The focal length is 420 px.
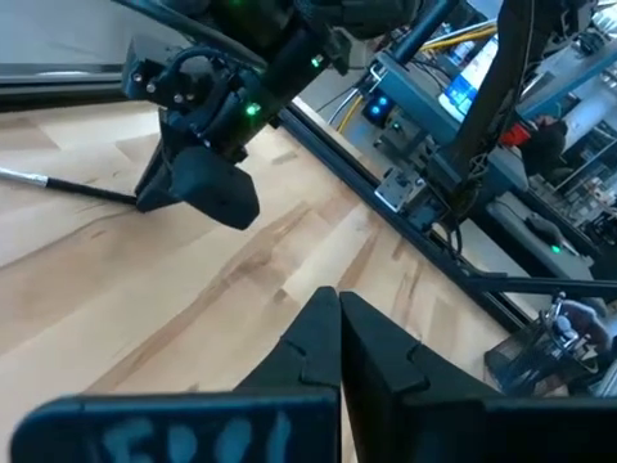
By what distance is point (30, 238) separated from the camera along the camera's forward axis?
283 mm

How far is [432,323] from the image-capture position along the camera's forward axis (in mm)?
544

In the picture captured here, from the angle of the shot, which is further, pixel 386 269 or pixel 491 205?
pixel 491 205

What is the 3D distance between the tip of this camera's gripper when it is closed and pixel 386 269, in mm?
473

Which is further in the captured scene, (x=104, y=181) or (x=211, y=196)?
(x=104, y=181)

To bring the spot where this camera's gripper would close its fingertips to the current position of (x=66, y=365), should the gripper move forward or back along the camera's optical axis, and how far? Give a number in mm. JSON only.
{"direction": "forward", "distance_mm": 133}

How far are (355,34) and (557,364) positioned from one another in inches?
18.36

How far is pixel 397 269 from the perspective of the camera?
23.35 inches

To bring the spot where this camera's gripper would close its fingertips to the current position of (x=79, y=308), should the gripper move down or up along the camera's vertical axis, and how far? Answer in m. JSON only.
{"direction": "down", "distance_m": 0.031}

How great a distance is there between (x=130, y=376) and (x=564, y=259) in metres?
1.046

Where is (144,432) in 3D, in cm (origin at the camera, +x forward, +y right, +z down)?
(3.6, -1.4, 1.8)

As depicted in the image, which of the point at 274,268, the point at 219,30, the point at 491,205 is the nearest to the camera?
the point at 219,30

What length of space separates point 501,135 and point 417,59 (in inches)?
23.34

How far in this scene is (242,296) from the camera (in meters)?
0.371

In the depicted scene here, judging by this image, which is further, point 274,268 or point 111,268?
point 274,268

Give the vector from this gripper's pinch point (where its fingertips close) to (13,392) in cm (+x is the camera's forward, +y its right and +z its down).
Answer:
(10.8, -16.7, 6.6)

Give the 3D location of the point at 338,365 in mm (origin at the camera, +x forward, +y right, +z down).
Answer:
(67, 5, 22)

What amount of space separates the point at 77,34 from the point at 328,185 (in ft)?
7.262

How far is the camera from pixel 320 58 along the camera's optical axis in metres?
0.296

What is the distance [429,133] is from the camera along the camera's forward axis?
967mm

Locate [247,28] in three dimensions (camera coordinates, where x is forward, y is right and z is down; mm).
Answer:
(257, -38, -125)

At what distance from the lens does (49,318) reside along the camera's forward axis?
25.5cm

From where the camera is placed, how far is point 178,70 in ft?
0.921

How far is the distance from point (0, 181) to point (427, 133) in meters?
0.862

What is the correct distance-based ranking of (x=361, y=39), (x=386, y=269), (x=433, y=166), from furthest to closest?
(x=433, y=166)
(x=386, y=269)
(x=361, y=39)

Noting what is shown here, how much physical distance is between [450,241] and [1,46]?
2.036 metres

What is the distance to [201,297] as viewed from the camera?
340 millimetres
